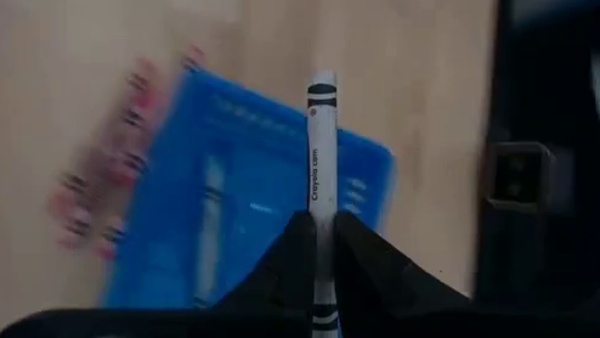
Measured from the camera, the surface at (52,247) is 7.7 inches away.
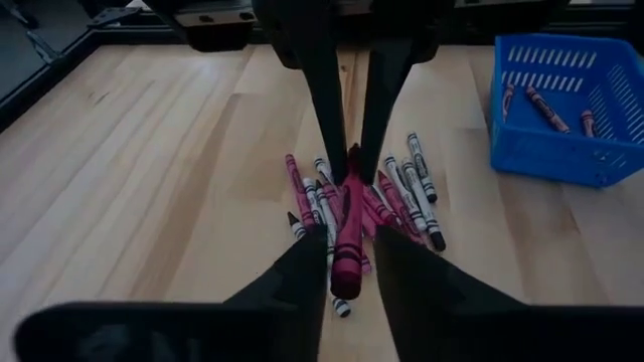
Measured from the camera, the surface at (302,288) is 2.5 inches away.
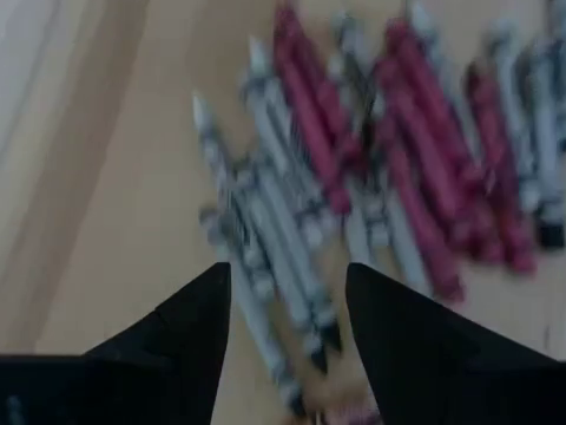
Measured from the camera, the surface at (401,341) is 3.0 inches away.
